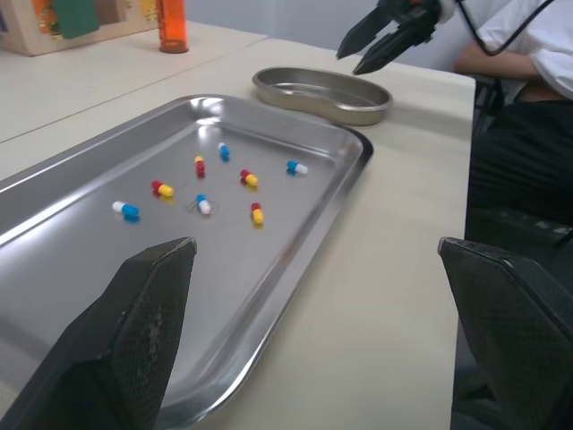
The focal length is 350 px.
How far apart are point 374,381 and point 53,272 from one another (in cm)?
19.2

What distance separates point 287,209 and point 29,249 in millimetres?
173

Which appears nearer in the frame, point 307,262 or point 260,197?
point 307,262

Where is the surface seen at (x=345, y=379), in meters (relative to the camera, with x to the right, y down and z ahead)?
(0.028, 0.080, 0.174)

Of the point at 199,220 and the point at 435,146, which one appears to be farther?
the point at 435,146

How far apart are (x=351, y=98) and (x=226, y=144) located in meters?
0.209

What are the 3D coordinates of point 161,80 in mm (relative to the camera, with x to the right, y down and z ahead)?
(-170, -184, 471)

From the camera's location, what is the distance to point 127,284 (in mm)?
69

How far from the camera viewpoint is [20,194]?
231 millimetres

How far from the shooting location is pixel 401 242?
25.7cm

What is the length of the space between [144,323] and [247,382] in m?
0.117

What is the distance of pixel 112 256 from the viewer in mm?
222

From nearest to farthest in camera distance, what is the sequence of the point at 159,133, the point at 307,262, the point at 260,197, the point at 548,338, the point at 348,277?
the point at 548,338 < the point at 307,262 < the point at 348,277 < the point at 260,197 < the point at 159,133

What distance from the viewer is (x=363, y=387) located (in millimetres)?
172

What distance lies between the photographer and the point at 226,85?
0.474m

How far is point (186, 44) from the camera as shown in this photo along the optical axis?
579 mm

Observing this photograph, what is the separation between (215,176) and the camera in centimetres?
30.1

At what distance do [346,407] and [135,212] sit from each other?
0.602 feet

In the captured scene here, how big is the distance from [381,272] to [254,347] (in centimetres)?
11.0

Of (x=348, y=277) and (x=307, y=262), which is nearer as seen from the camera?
(x=307, y=262)

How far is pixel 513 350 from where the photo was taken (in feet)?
0.229

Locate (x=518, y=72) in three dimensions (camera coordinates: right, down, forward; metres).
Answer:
(0.665, -0.417, 1.005)

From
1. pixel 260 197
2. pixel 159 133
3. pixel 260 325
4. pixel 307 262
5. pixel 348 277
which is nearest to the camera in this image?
pixel 260 325
